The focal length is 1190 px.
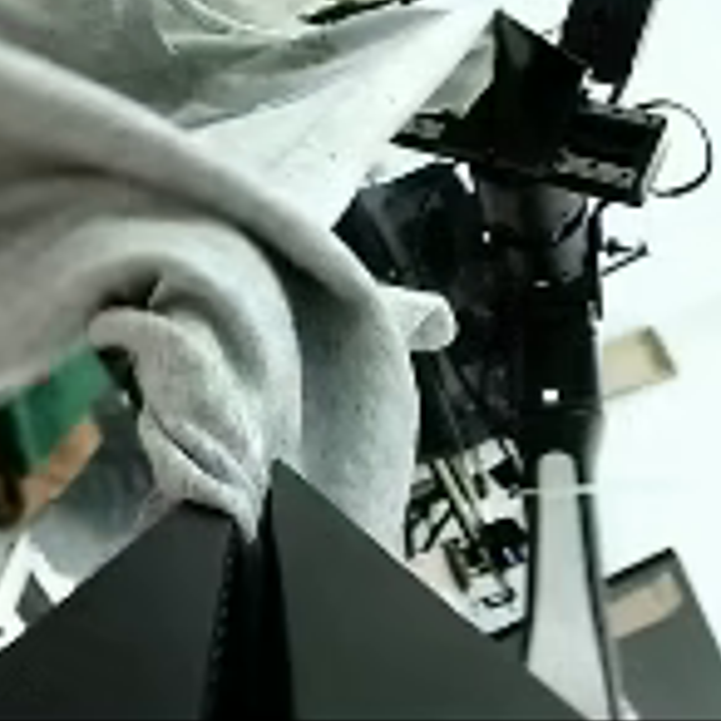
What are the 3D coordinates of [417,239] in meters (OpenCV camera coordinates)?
(0.082, -0.177, 1.744)

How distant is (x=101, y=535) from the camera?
1.09 meters

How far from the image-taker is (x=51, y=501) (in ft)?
3.36

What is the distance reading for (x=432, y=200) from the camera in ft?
5.71

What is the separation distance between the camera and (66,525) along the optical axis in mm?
1033

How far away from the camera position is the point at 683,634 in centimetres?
163.5

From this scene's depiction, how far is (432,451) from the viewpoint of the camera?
1.78m

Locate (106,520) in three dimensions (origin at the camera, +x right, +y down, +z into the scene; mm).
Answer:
(-240, 152, 1109)

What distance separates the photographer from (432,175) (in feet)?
5.73

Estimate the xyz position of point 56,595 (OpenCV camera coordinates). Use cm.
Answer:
(-24.4, 18.9, 94.2)

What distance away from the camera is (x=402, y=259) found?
1.74 metres

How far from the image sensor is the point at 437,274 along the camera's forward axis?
1.74 meters
